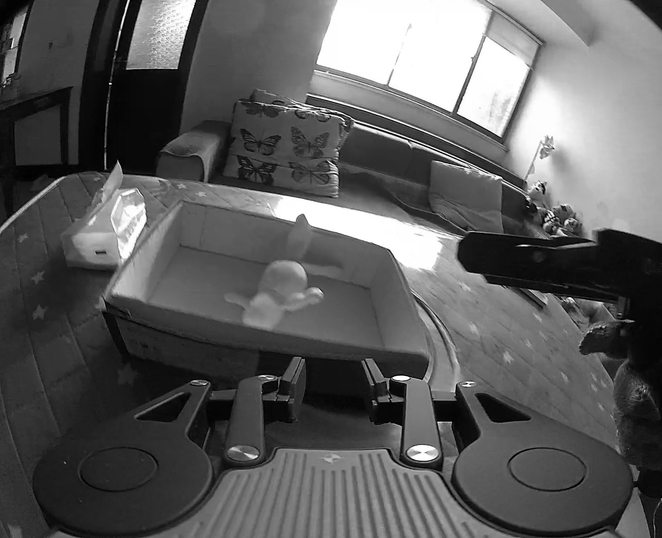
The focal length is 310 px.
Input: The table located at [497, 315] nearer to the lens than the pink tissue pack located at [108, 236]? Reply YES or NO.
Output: NO.
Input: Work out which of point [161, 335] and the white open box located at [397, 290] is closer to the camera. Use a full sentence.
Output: Of point [161, 335] and the white open box located at [397, 290], the one in front from the camera's view is point [161, 335].
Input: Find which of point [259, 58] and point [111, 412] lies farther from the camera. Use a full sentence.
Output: Of the pair point [259, 58] and point [111, 412], the one farther out is point [259, 58].
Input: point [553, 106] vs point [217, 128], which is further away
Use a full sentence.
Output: Of point [553, 106] and point [217, 128], the more remote from the camera is point [553, 106].
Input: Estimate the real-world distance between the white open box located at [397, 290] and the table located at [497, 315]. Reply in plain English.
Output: Straight-line distance, the white open box located at [397, 290] to the table located at [497, 315]: 258 mm.
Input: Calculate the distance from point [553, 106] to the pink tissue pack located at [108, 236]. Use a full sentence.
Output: In the real scene, point [553, 106] and the pink tissue pack located at [108, 236] are separated by 3191 mm, point to point.
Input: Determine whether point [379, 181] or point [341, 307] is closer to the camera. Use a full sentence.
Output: Of point [379, 181] and point [341, 307], the camera is closer to point [341, 307].
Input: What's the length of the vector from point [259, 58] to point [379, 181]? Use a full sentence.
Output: A straight line from point [259, 58] to point [379, 181] would be 1106 mm long.
